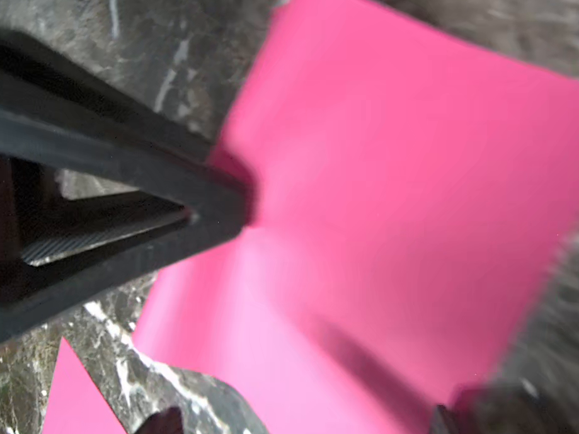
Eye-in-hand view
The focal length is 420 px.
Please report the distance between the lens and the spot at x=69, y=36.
9.5 inches.
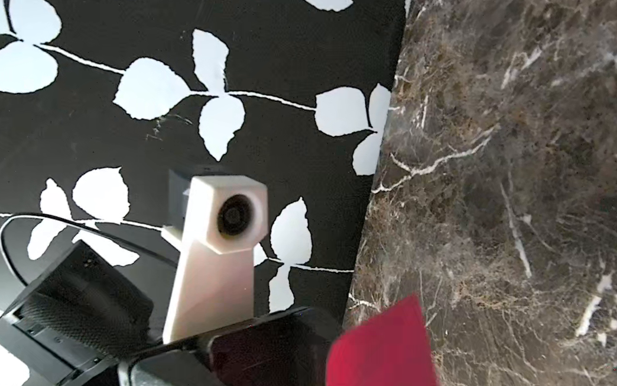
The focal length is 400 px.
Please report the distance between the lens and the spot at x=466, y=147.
15.7 inches.
